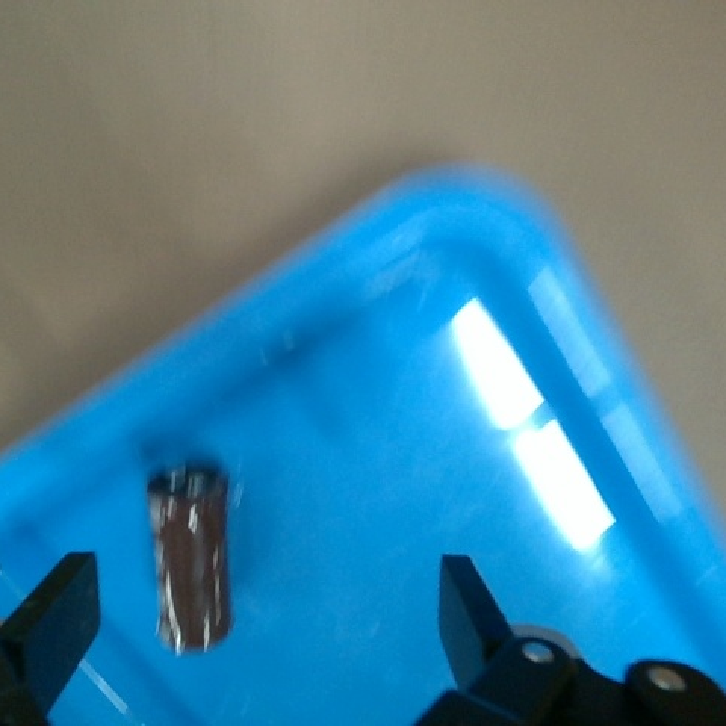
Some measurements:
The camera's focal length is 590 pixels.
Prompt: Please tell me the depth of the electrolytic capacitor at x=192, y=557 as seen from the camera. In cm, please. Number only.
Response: 20.1

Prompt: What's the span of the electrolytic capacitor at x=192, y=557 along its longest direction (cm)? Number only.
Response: 6.8

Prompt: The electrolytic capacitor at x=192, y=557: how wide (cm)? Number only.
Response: 2.5

